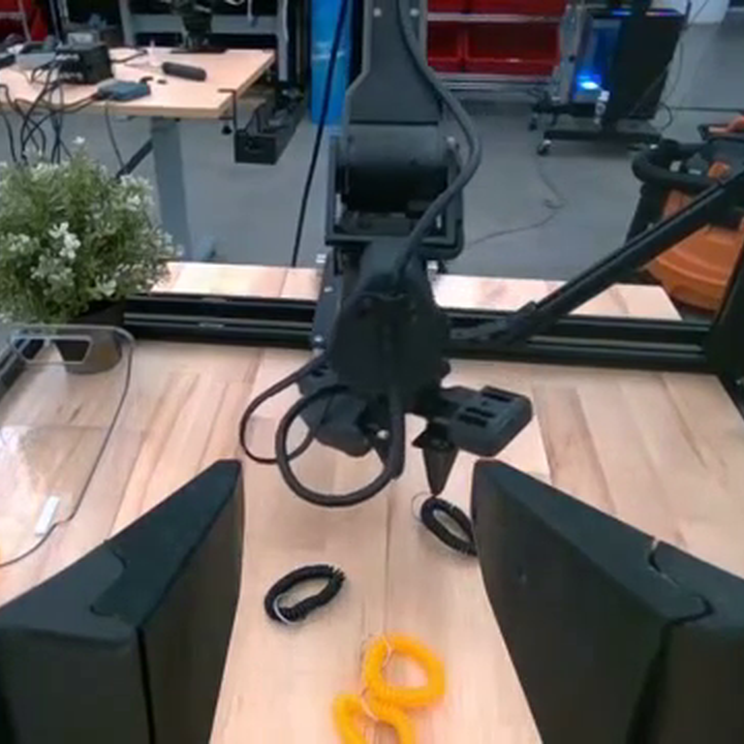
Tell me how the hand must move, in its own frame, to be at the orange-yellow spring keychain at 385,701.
right by 4.1 cm, down by 27.5 cm, forward by 22.4 cm

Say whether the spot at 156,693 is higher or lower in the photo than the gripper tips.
lower

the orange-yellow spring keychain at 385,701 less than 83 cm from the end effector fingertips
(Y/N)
Y

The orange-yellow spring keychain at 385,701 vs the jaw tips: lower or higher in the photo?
lower

